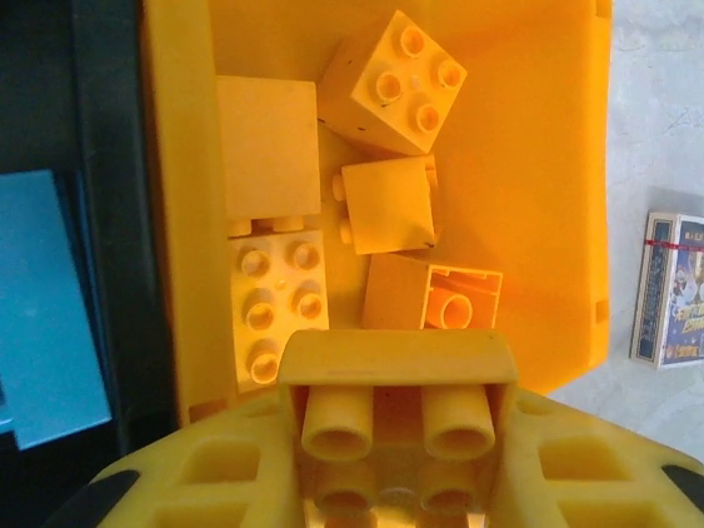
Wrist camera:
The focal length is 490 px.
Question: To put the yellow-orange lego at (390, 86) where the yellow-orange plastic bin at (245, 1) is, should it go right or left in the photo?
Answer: left

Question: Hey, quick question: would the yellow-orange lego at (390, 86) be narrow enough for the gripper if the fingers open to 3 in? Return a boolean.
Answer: true

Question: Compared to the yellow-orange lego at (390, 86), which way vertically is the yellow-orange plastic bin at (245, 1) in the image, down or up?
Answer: up

